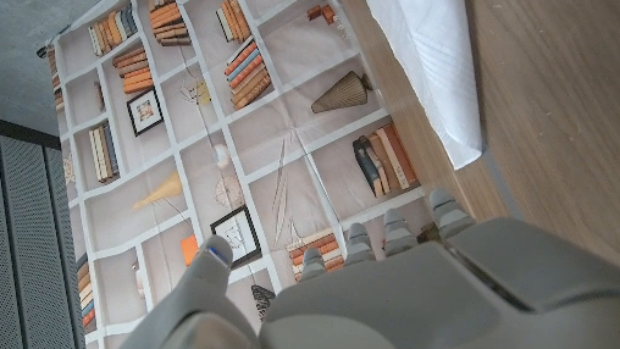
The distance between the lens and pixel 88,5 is 88.0 cm.
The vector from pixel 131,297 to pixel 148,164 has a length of 29.3 cm.
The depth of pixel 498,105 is 24.8 cm.
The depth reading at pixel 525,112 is 22.1 cm.
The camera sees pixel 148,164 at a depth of 66.5 cm.
